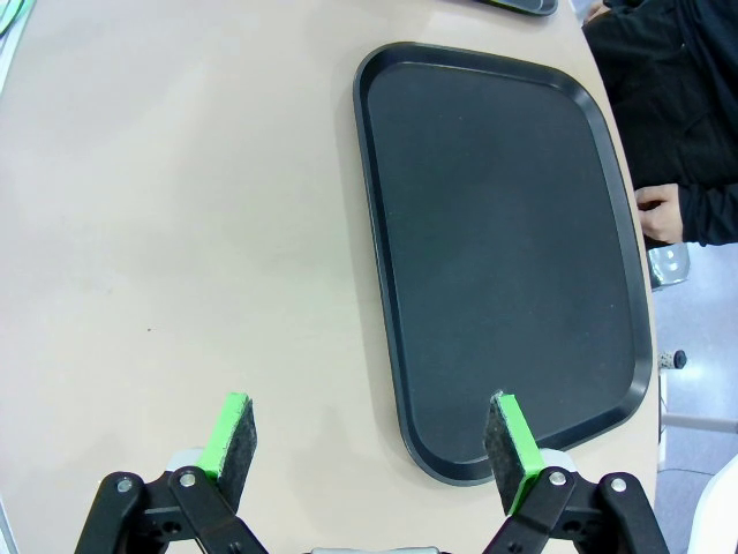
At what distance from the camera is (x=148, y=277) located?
24.3 centimetres

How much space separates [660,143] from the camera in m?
0.430

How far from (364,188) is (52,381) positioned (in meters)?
0.259

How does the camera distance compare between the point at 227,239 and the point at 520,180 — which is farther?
the point at 520,180

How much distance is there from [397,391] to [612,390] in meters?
0.218

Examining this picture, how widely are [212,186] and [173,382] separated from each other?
132 mm

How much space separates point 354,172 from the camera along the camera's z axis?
0.951ft

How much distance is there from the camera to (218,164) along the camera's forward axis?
264 mm

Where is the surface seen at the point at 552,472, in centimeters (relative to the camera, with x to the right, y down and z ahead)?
(4.6, 4.6, 9.0)

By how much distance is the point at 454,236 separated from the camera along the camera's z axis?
303 millimetres

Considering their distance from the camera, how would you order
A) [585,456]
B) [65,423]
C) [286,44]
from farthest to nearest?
[585,456] → [286,44] → [65,423]

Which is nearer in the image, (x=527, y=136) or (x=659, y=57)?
(x=527, y=136)

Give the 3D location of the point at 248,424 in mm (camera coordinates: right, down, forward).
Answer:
(-39, 44, 124)

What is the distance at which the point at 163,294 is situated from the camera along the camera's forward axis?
0.245 meters

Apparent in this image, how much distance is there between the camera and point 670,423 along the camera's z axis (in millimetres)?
1391

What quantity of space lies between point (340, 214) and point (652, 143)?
0.447m

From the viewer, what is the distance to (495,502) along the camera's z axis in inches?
11.41

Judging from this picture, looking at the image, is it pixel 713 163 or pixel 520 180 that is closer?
pixel 520 180

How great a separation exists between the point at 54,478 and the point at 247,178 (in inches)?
10.03

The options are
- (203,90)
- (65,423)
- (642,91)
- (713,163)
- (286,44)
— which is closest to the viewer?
(65,423)

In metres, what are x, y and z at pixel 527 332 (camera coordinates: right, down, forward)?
(0.124, 0.036, 0.311)

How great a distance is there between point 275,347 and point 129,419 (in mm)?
110

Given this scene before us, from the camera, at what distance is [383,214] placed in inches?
11.36
